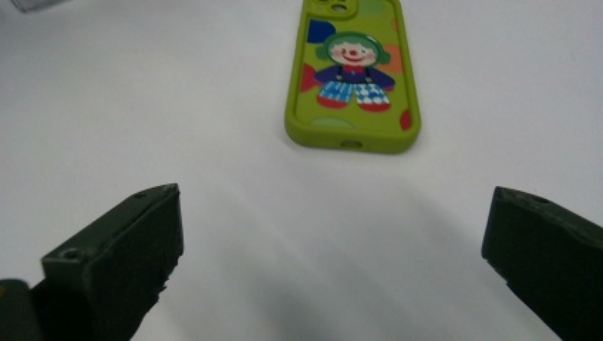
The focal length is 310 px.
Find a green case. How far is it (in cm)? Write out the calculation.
Location: (353, 105)
Edges: (292, 76), (413, 76)
Apparent span = 413 − 292 = 121 px
True span ≈ 7.3 cm
Depth = focal length × true span / apparent span = 310 × 7.3 / 121 = 18.7 cm
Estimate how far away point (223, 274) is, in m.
0.134
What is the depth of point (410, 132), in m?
0.163
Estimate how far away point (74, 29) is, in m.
0.236
